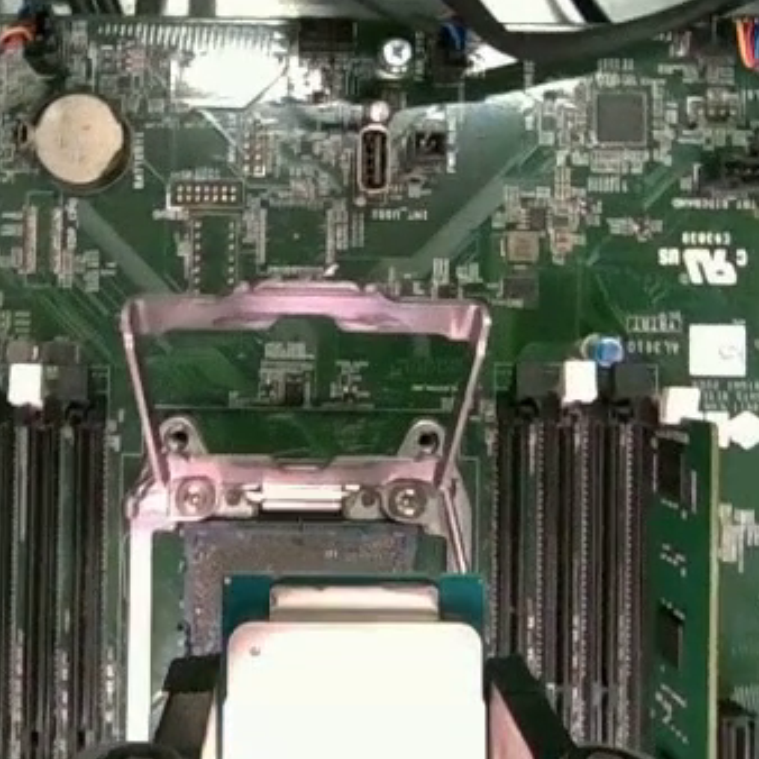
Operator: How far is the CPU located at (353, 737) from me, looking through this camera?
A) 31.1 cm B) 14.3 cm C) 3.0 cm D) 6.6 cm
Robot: B) 14.3 cm
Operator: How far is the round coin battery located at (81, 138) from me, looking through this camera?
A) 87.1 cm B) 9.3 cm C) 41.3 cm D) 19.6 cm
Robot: D) 19.6 cm
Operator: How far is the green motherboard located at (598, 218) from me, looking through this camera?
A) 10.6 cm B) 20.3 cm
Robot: B) 20.3 cm
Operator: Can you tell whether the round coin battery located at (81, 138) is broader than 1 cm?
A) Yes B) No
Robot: A) Yes
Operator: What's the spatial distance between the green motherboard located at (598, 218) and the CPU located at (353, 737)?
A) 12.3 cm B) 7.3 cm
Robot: A) 12.3 cm
